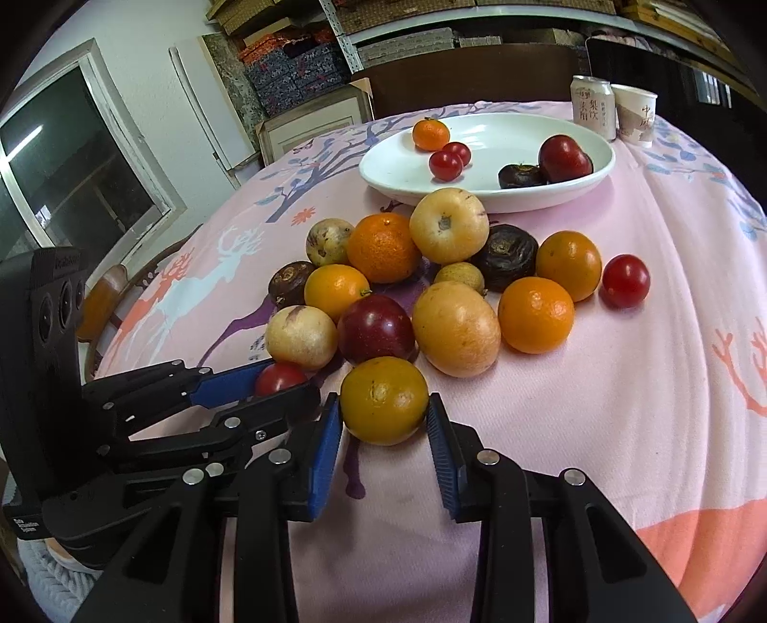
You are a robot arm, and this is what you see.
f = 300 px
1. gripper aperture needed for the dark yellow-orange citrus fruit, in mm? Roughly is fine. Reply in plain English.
Roughly 34 mm.
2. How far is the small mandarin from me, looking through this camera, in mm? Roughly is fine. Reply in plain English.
That's 289 mm.
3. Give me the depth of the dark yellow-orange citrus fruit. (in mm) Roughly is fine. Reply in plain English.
Close to 106 mm.
